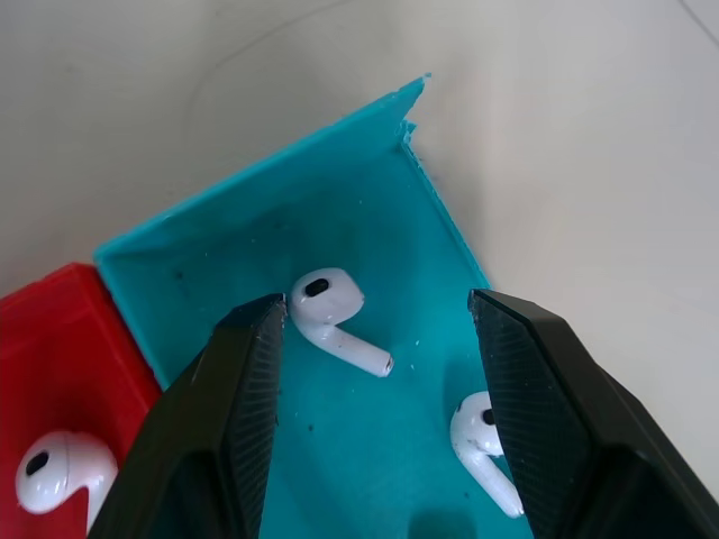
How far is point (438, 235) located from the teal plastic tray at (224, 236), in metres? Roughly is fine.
0.06

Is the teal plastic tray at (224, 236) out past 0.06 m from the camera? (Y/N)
Y.

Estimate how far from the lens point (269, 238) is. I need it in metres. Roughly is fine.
0.12

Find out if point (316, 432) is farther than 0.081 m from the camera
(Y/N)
Y.

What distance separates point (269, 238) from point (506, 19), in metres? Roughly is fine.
0.09

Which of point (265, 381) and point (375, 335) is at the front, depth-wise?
point (265, 381)

